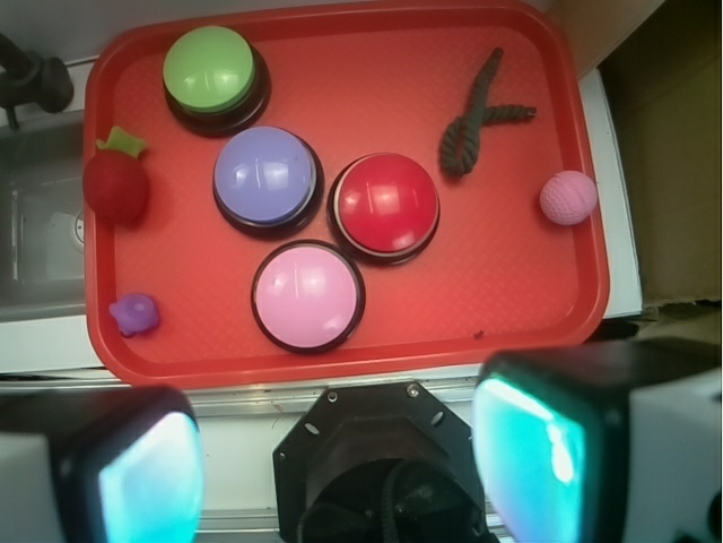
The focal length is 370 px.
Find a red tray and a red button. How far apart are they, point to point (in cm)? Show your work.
Red tray: pixel (565, 284), depth ≈ 29.7 cm
Red button: pixel (384, 206), depth ≈ 27.1 cm
Difference across the image ≈ 16.1 cm
Depth difference = 29.7 − 27.1 = 2.6 cm
Straight-line distance = √(difference across the image² + depth difference²) = √(16.1² + 2.6²) = 16.3 cm
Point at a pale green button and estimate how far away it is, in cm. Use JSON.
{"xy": [211, 74], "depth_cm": 28.5}
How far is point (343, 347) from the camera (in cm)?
29.2
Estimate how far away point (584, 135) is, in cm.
28.8
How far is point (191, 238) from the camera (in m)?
0.310
